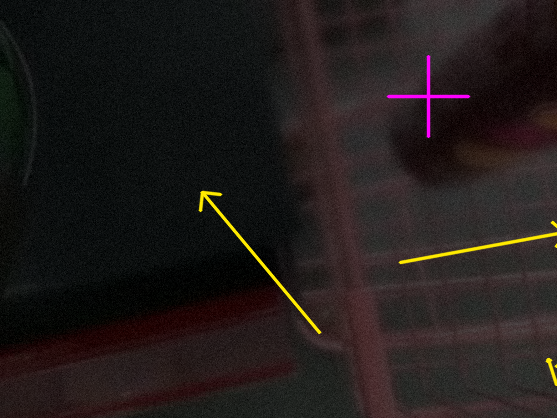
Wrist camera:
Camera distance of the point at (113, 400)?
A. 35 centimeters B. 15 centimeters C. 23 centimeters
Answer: B. 15 centimeters
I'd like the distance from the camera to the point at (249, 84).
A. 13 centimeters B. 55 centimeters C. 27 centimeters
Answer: A. 13 centimeters
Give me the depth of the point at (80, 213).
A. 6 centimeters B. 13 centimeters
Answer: B. 13 centimeters
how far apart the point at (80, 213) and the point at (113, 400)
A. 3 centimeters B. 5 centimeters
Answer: B. 5 centimeters
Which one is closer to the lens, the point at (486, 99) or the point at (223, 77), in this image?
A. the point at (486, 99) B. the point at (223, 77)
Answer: B. the point at (223, 77)
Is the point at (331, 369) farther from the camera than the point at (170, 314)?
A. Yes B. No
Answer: A. Yes
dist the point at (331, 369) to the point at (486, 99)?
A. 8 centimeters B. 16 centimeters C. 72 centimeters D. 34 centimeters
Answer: C. 72 centimeters
